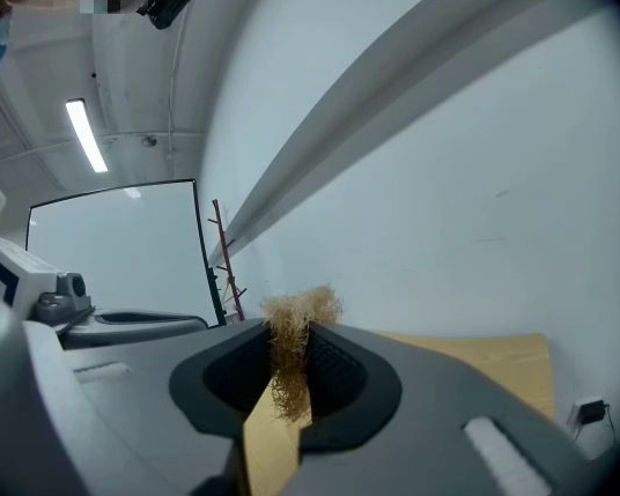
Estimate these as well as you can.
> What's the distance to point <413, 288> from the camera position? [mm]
~473 mm
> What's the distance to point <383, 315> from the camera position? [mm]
~564 mm
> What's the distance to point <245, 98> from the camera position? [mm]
~730 mm
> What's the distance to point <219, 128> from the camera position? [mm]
~1168 mm
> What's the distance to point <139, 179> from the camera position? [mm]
~2167 mm
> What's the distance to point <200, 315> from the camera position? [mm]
~773 mm
